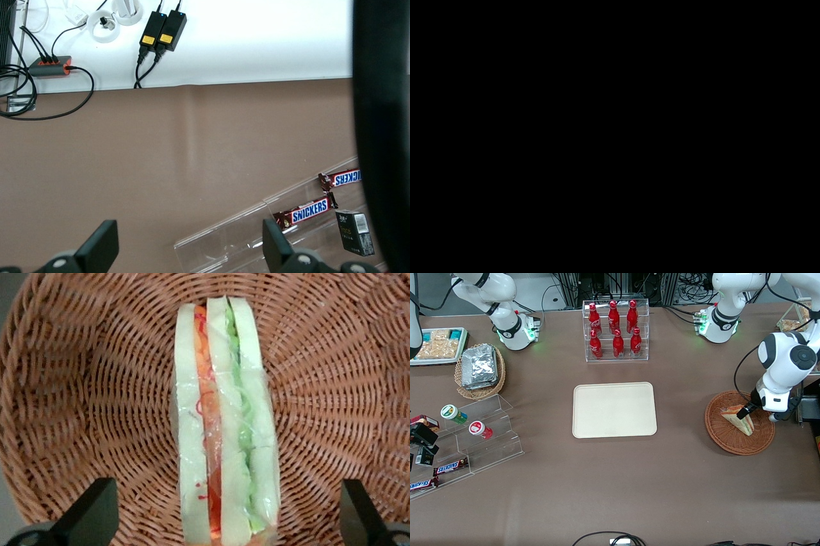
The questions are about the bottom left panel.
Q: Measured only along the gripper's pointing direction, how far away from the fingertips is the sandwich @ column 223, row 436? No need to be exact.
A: roughly 1 inch
